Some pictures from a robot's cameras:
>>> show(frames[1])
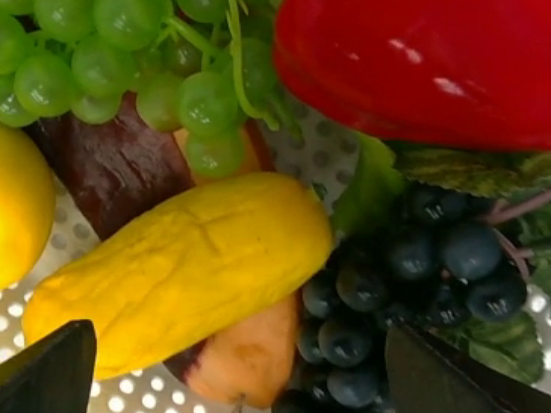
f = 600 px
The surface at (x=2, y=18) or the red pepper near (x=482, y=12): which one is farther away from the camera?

The surface at (x=2, y=18).

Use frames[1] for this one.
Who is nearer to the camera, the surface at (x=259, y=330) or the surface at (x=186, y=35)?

The surface at (x=186, y=35).

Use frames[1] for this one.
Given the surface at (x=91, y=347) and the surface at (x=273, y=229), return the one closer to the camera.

The surface at (x=91, y=347).

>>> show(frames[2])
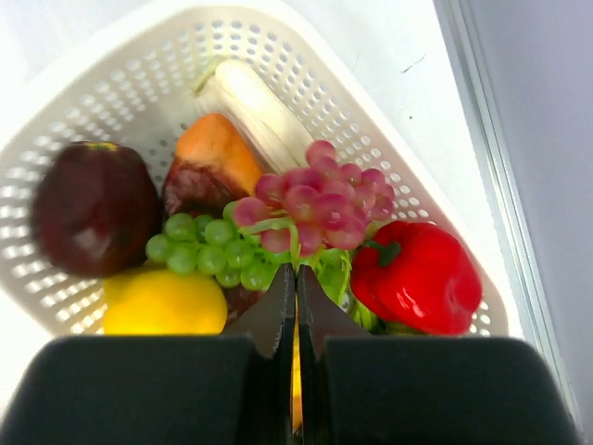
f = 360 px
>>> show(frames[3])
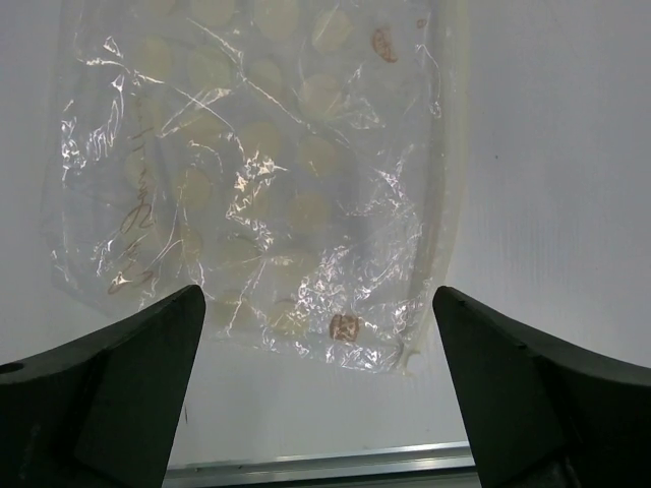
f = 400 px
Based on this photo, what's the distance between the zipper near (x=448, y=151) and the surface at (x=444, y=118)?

23 mm.

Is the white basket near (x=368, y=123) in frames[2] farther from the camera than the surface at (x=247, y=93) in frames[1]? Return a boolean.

True

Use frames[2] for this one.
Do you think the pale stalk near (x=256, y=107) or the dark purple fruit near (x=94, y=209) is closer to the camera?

The dark purple fruit.

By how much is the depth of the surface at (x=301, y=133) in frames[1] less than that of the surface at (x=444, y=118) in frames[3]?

56 mm.

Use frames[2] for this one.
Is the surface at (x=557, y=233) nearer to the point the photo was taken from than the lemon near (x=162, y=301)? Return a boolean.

False

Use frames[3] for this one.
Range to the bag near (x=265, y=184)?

281 mm.

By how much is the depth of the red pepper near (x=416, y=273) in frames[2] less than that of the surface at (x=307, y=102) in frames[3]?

44 mm.

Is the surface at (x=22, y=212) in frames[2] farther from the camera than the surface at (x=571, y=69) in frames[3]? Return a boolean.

False

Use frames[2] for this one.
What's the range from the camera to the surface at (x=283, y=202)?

182 mm.

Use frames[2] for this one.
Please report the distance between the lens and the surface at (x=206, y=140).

230 mm.

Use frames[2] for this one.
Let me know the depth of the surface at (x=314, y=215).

176 mm.

